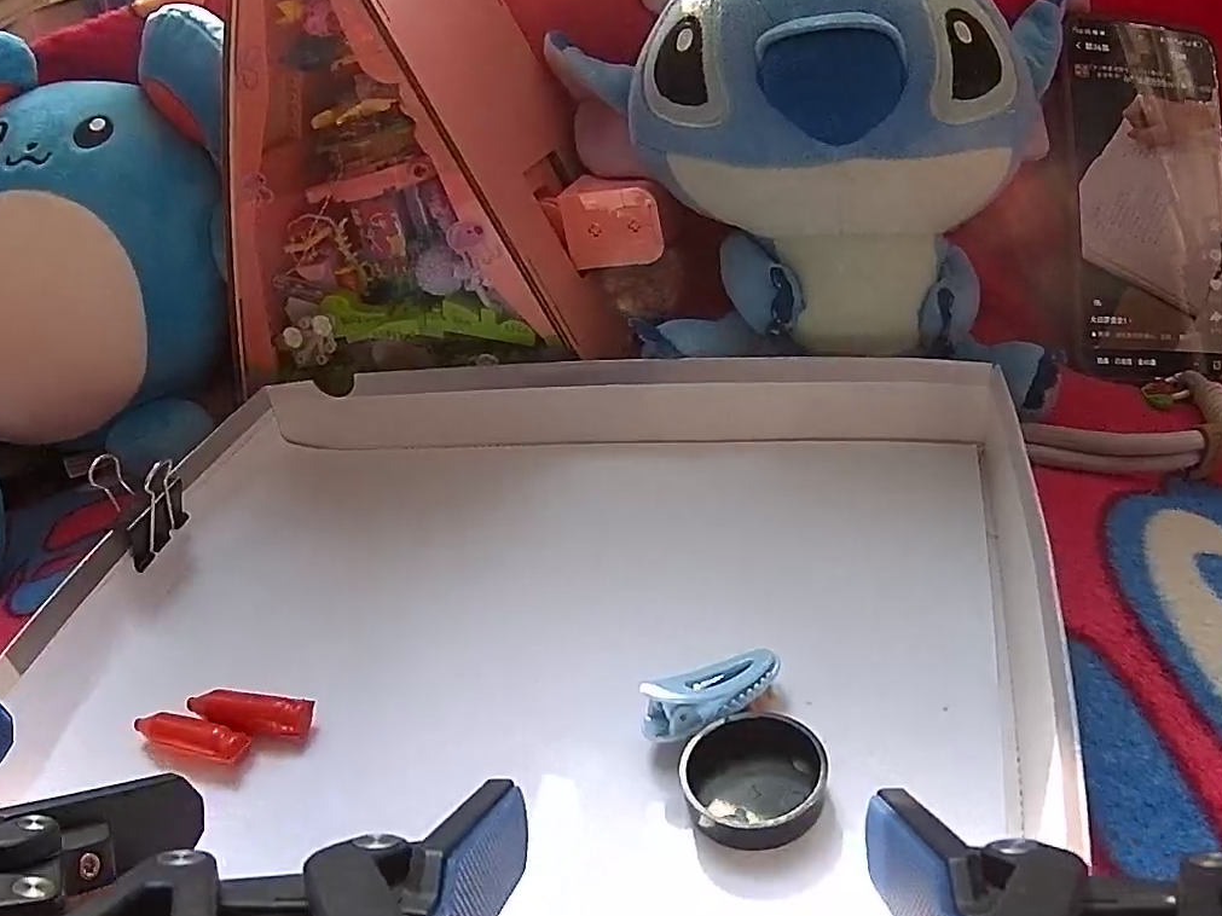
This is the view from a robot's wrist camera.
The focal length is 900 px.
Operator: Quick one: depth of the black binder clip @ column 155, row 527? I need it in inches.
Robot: Maybe 11.3 in.
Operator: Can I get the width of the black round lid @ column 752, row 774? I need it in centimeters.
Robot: I'd say 3.4 cm.
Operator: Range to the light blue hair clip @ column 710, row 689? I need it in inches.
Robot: Around 8.7 in.
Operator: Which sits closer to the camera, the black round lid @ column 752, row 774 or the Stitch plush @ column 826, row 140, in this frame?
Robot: The black round lid is in front.
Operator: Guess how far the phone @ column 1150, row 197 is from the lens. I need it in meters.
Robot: Somewhere near 0.328 m.
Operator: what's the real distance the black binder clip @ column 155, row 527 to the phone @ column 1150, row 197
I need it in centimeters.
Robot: It comes to 42.1 cm.
